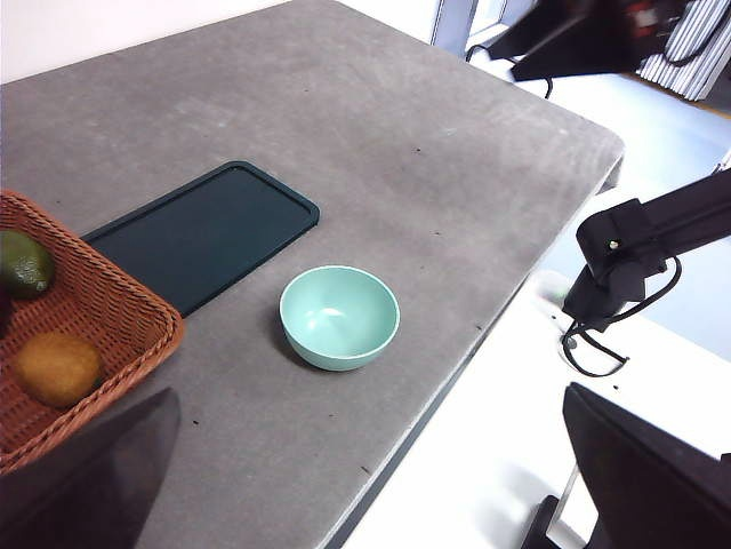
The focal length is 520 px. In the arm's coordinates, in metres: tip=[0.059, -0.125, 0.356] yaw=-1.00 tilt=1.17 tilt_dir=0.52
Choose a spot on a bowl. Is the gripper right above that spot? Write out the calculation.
Bowl: pixel (339, 317)
Where the gripper would land: below the image
Offset right in the image ≈ -0.002 m
Offset up in the image ≈ 0.310 m
Image right, in the arm's axes = (cos(yaw), sin(yaw)) = (cos(-1.00), sin(-1.00)) = (0.540, -0.841)
Image up, in the arm's axes = (-sin(yaw), cos(yaw)) = (0.841, 0.540)
Move = offset right * image right + offset up * image up = -0.002 * (0.540, -0.841) + 0.310 * (0.841, 0.540) = (0.260, 0.169) m
Target = tip + move = (0.059, -0.125) + (0.260, 0.169) = (0.319, 0.044) m
Distance to move = sqrt(0.260^2 + 0.169^2) = 0.310 m
Lined up (within 0.02 m)? 0.310 >= 0.02, so no
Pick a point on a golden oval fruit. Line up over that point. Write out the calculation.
Golden oval fruit: pixel (58, 367)
Where the gripper would land: below the image
Offset right in the image ≈ -0.230 m
Offset up in the image ≈ 0.187 m
Image right, in the arm's axes = (cos(yaw), sin(yaw)) = (cos(-1.00), sin(-1.00)) = (0.540, -0.841)
Image up, in the arm's axes = (-sin(yaw), cos(yaw)) = (0.841, 0.540)
Move = offset right * image right + offset up * image up = -0.230 * (0.540, -0.841) + 0.187 * (0.841, 0.540) = (0.033, 0.294) m
Target = tip + move = (0.059, -0.125) + (0.033, 0.294) = (0.092, 0.169) m
Distance to move = sqrt(0.033^2 + 0.294^2) = 0.296 m
Lined up already (within 0.02 m)? 0.296 >= 0.02, so no
